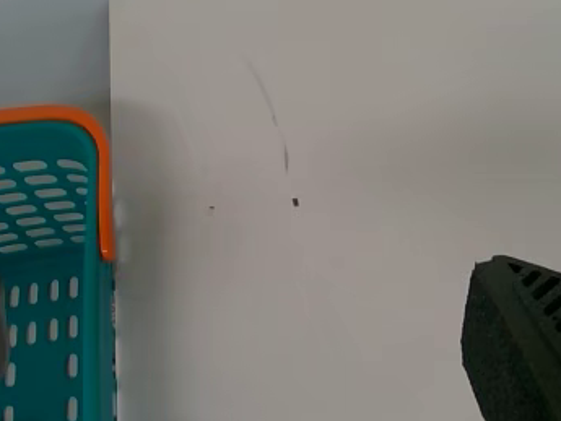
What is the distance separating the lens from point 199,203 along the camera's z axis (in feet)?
1.450

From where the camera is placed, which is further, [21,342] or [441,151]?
[21,342]

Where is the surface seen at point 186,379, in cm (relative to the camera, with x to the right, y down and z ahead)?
(-5.9, 10.5, 39.2)

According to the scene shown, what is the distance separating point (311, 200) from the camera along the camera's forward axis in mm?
435

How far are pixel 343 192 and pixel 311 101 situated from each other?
7.8cm

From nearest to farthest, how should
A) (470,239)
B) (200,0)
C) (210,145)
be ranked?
(470,239) → (210,145) → (200,0)

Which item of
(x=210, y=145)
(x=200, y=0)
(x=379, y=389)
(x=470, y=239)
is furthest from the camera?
(x=200, y=0)

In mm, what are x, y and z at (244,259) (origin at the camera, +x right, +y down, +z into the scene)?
(-24, 32, 422)

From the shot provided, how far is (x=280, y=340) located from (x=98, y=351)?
0.369 feet

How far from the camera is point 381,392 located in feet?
1.239

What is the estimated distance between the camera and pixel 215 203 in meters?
0.441

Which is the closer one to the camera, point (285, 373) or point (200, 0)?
point (285, 373)

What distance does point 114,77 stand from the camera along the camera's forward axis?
49.5 centimetres

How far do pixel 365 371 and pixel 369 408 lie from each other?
22 mm

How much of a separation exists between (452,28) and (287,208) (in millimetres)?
194

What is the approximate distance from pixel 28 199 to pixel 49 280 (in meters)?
0.099

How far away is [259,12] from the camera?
0.509 meters

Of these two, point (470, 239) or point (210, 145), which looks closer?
point (470, 239)

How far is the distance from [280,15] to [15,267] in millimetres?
329

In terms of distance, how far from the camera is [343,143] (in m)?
0.451

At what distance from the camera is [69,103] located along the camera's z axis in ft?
2.110

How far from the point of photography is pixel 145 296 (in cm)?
41.7

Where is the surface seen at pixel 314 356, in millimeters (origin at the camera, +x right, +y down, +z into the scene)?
(21, 90, 390)
